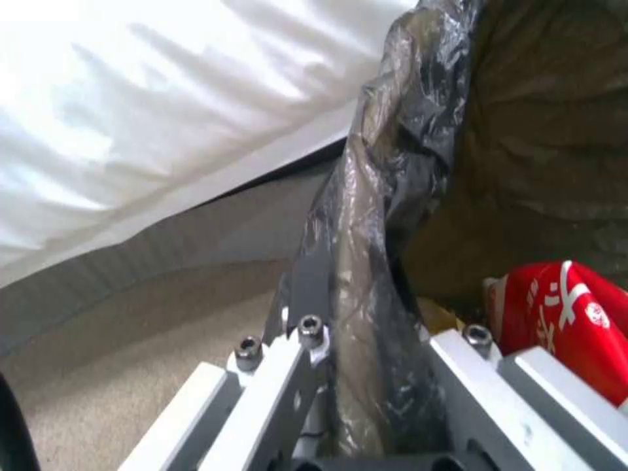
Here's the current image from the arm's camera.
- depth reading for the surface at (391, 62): 13.9 cm
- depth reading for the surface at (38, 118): 32.4 cm
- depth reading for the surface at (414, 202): 13.7 cm
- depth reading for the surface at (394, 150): 13.4 cm
